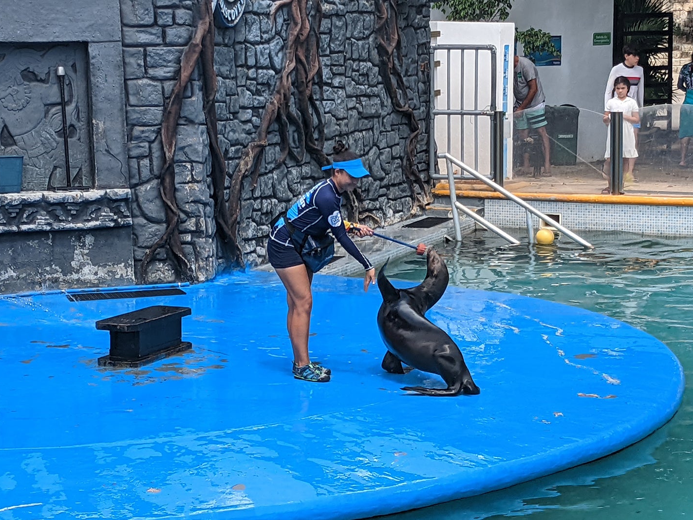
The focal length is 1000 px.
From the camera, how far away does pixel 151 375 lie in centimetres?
696

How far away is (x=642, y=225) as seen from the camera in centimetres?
1337

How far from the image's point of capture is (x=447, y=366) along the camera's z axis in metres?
6.36

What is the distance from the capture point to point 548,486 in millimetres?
5444

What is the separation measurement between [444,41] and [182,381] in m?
10.1

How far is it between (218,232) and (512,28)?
23.4 ft

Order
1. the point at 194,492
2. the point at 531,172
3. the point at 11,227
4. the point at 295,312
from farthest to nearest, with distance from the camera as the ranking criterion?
the point at 531,172 > the point at 11,227 > the point at 295,312 > the point at 194,492

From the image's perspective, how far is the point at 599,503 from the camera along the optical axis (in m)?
5.23

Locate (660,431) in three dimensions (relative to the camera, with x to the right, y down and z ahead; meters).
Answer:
(1.93, 1.05, 6.20)

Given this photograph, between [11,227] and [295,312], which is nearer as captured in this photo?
[295,312]

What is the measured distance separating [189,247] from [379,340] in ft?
9.95

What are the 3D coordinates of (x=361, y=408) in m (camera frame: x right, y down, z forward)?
(0.09, 0.91, 6.18)

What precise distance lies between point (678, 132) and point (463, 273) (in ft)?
12.9

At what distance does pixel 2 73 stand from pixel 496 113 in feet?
23.6

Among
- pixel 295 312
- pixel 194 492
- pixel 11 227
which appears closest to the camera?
pixel 194 492

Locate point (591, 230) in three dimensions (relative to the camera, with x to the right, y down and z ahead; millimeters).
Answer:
(3319, -396, 13618)

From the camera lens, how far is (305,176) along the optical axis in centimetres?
1176

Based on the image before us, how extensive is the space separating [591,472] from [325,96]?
7378 mm

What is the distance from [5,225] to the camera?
9.45 m

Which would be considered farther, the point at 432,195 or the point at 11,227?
the point at 432,195

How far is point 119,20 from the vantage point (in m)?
9.57

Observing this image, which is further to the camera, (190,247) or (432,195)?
(432,195)

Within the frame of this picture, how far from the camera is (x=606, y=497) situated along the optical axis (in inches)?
209
